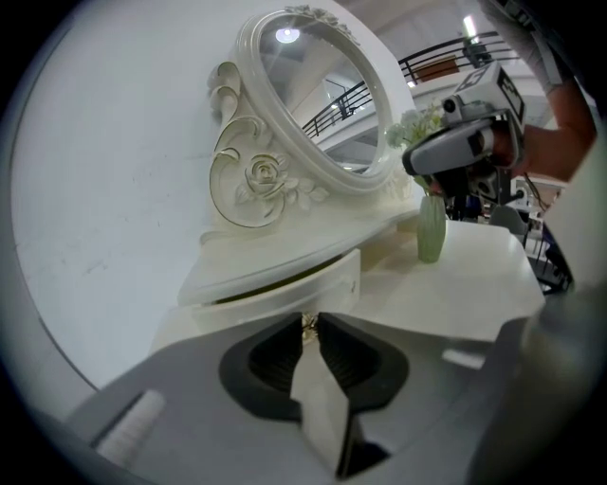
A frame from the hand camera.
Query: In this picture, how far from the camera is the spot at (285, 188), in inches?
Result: roughly 9.4 inches
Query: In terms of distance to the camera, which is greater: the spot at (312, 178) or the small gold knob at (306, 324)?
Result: the spot at (312, 178)
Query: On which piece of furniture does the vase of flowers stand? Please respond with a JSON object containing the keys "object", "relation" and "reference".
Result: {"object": "vase of flowers", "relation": "on", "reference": "dressing table"}
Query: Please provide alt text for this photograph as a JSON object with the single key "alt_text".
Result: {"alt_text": "Wide-angle view from a gripper at a white dressing table with an ornate oval mirror, a partly open drawer and a vase of flowers, while a hand holds another device at the right."}
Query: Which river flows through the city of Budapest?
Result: The Danube flows through the city of Budapest.
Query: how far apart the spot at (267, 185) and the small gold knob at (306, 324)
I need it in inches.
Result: roughly 7.6 inches
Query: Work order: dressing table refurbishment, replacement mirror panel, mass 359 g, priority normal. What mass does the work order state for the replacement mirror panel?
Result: The work order states a mass of 359 g for the replacement mirror panel.
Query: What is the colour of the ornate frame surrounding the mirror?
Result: The ornate frame surrounding the mirror is white.
